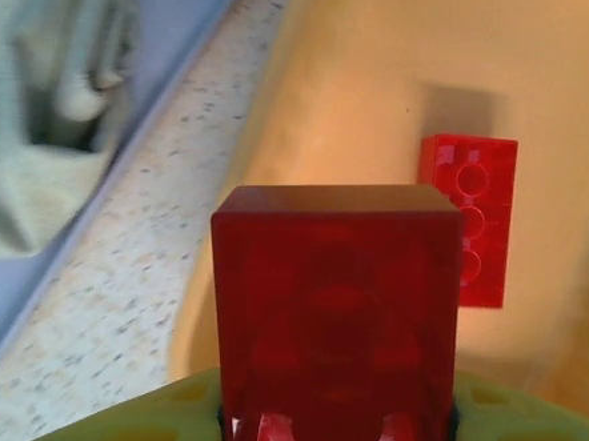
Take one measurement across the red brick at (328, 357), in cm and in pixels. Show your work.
True span ~ 3.0 cm
Edge pixels: (220, 357), (453, 357)
Span in pixels = 453 - 220 = 233 px
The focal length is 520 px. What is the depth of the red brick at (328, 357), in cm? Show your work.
Distance = focal length * true span / span in pixels = 520 * 3.0 / 233 = 6.7 cm
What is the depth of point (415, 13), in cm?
21.0
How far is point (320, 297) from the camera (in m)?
0.065
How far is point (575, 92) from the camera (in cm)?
21.8
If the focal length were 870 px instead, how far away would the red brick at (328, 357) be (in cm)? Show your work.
Distance = focal length * true span / span in pixels = 870 * 3.0 / 233 = 11.2 cm
